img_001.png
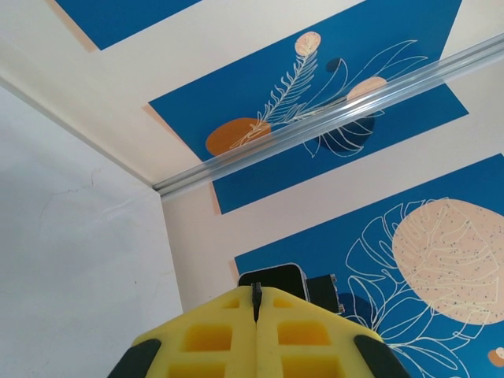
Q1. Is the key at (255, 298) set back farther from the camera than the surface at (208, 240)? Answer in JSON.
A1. {"answer": false}

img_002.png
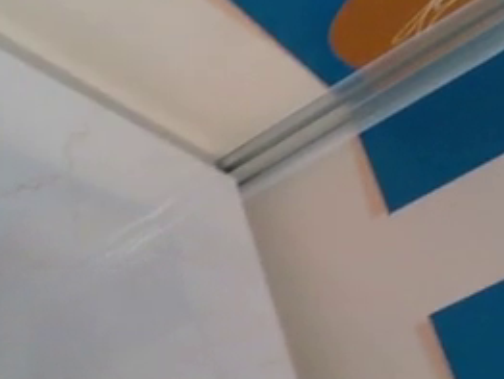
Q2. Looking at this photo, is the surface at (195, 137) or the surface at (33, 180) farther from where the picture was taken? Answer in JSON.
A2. {"answer": "surface at (195, 137)"}

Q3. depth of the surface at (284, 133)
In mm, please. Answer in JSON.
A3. {"answer_mm": 800}

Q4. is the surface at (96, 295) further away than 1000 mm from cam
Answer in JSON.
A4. {"answer": false}

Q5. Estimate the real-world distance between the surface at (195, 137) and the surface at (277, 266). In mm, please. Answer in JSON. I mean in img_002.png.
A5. {"answer_mm": 152}

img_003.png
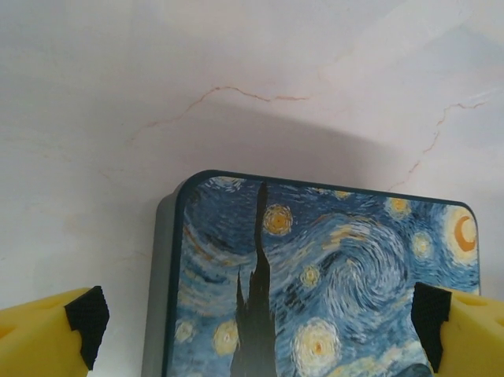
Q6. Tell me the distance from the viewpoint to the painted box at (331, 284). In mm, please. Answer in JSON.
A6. {"answer_mm": 131}

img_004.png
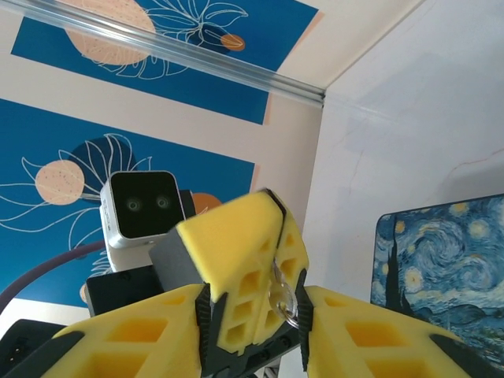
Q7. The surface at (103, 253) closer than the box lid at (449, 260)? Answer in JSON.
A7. {"answer": false}

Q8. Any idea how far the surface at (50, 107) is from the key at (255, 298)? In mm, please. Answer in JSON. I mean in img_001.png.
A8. {"answer_mm": 557}

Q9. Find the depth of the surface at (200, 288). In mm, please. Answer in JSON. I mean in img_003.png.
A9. {"answer_mm": 108}

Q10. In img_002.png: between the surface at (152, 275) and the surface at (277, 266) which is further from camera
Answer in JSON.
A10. {"answer": "surface at (277, 266)"}

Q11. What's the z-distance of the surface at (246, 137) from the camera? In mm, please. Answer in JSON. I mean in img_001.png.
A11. {"answer_mm": 751}

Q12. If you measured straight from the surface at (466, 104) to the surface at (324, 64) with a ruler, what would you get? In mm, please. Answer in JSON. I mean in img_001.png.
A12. {"answer_mm": 355}

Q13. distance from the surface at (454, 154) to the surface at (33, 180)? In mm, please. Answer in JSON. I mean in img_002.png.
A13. {"answer_mm": 394}

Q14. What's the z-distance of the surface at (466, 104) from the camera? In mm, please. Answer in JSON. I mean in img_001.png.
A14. {"answer_mm": 699}

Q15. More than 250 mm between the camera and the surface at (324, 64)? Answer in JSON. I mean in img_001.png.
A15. {"answer": true}

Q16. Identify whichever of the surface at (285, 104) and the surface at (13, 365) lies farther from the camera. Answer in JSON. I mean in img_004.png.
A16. {"answer": "surface at (285, 104)"}

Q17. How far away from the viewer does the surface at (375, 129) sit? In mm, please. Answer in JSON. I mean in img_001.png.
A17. {"answer_mm": 737}

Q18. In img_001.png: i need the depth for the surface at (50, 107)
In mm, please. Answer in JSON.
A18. {"answer_mm": 500}

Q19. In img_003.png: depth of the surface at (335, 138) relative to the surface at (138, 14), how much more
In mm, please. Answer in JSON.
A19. {"answer_mm": 52}

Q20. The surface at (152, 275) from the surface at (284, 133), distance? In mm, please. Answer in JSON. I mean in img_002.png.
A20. {"answer_mm": 277}

